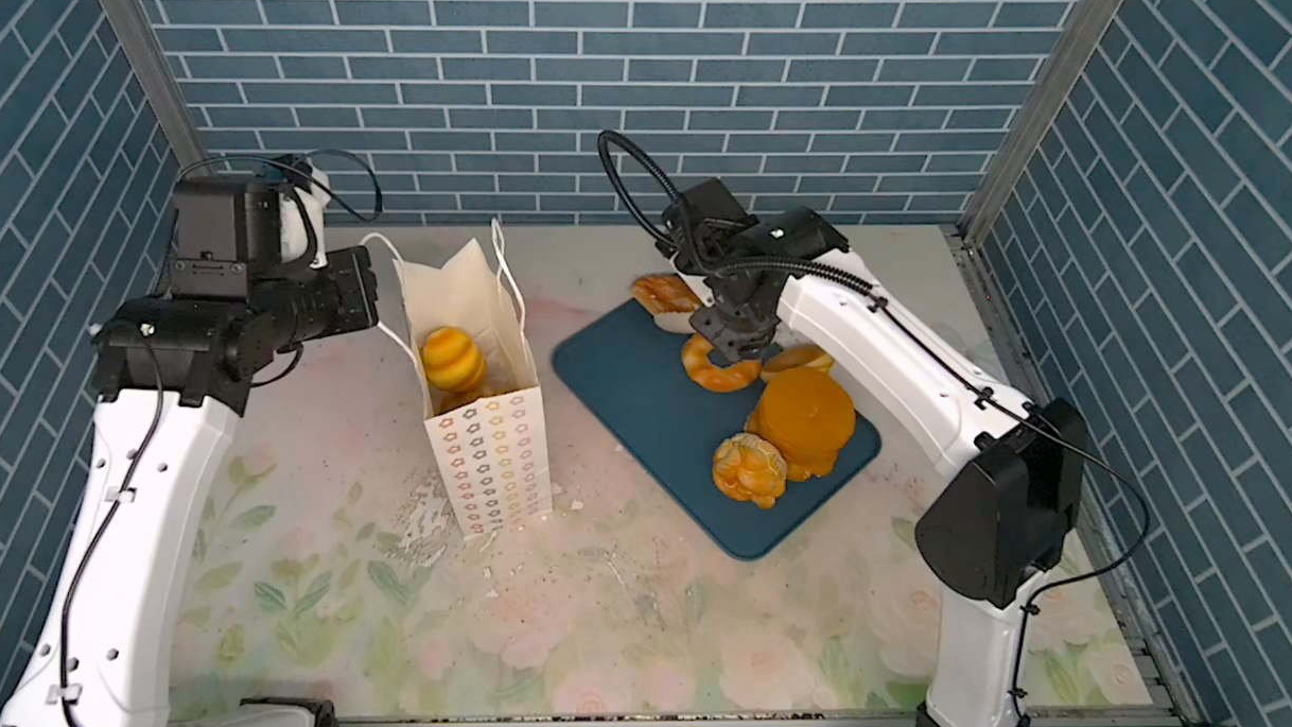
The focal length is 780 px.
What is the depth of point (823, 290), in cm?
58.5
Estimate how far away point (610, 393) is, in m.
1.034
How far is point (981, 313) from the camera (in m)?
1.185
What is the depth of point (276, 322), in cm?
55.4
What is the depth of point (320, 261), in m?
0.623
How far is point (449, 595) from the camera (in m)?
0.876
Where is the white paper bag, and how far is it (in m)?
(483, 402), 0.726 m
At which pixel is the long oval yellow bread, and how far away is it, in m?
(454, 367), 0.899 m
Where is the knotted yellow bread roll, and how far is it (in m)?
(749, 467), 0.893 m
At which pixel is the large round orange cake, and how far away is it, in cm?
(808, 414), 92.3 cm
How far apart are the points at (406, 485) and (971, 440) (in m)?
0.668
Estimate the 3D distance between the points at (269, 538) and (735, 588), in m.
0.545
